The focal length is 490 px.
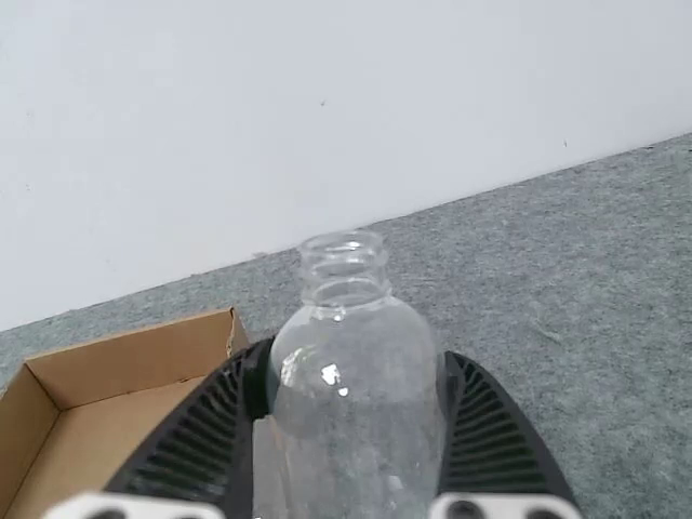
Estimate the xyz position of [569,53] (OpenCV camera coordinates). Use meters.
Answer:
(0.191, -0.185, 0.438)

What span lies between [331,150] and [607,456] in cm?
33.1

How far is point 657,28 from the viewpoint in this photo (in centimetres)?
43.6

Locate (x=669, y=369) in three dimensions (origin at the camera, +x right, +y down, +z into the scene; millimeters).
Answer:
(168, 58, 261)

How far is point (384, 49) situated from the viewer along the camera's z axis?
0.420m

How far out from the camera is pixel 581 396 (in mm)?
261

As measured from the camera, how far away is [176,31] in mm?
399

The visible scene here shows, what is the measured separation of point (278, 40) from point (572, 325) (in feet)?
1.043

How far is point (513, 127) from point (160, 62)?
0.319 m

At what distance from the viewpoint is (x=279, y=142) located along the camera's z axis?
44.9 cm

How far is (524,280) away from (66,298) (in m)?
0.453

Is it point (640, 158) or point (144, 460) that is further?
point (640, 158)

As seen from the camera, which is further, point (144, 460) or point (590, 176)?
point (590, 176)

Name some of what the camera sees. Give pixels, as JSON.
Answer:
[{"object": "box", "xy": [120, 369]}, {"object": "clear open-necked bottle", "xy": [346, 314]}]

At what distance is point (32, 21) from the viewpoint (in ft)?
1.261

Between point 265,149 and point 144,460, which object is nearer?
point 144,460

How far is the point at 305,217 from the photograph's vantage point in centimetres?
48.8

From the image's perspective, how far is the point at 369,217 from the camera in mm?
491
